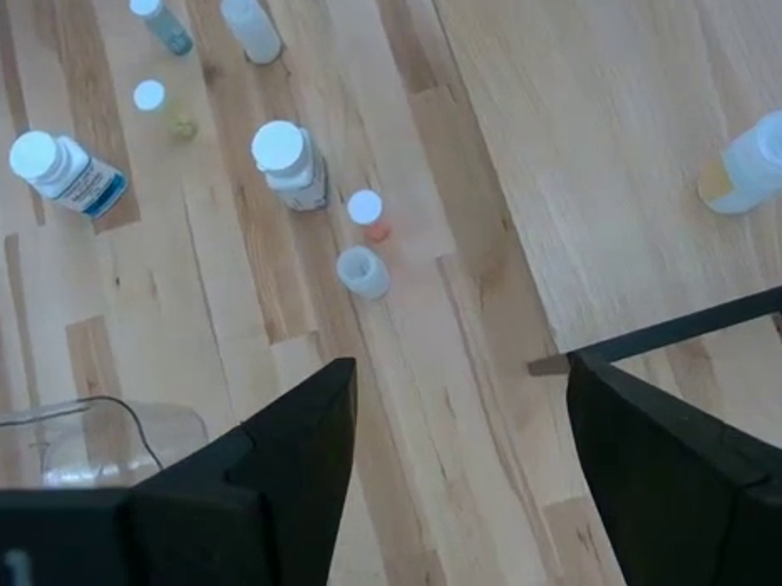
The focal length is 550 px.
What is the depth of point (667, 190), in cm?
30.5
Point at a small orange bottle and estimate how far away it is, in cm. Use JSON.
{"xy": [364, 203], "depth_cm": 41.1}
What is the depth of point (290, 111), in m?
0.50
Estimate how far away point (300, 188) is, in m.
0.43
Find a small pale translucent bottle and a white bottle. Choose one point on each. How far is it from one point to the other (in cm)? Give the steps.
Small pale translucent bottle: pixel (772, 156), depth ≈ 24.4 cm
White bottle: pixel (51, 161), depth ≈ 41.7 cm
Offset across the image ≈ 44.3 cm
Depth offset = 41.7 − 24.4 = 17.3 cm
Distance = √(offset across the image² + depth offset²) = √(44.3² + 17.3²) = 47.6 cm
